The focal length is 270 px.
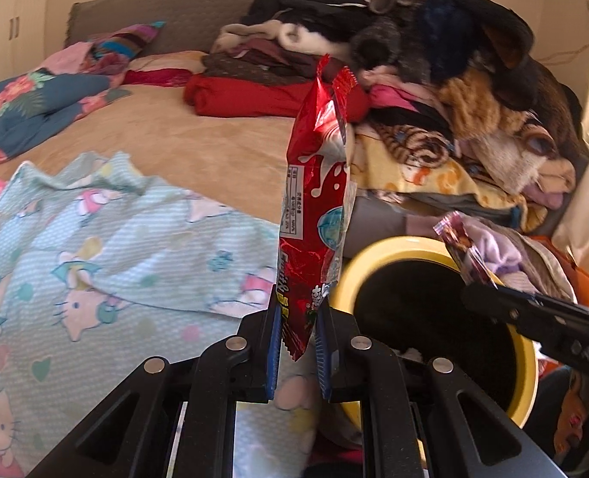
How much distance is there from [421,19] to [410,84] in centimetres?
22.7

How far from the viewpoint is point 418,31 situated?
0.535m

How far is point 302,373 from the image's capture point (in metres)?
0.210

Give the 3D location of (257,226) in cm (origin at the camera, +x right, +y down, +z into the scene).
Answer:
(-4.1, -1.4, 29.1)

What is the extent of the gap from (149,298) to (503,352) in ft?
1.349

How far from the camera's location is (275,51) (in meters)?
0.662

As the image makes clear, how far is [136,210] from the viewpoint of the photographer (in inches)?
11.01

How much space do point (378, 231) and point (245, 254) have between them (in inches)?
23.91

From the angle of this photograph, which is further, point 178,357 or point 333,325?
point 178,357

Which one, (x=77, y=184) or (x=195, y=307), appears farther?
(x=77, y=184)

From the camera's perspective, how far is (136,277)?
22.6cm

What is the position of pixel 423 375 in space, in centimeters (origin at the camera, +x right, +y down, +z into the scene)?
(4.0, 4.2, 6.7)

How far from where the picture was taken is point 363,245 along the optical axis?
82.7cm

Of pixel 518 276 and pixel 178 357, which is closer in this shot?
pixel 178 357

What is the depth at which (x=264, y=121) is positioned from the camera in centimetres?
61.3

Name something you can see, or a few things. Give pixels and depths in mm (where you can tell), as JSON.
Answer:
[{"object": "bed", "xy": [208, 138], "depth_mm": 508}, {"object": "yellow-rimmed black bin", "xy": [348, 275], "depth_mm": 245}, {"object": "mint cartoon-print sheet", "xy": [79, 258], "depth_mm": 211}, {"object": "tall red snack wrapper", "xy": [317, 197], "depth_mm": 85}, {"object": "blue floral quilt", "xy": [28, 102]}]

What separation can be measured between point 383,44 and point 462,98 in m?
0.267

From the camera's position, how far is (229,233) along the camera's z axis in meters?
0.281
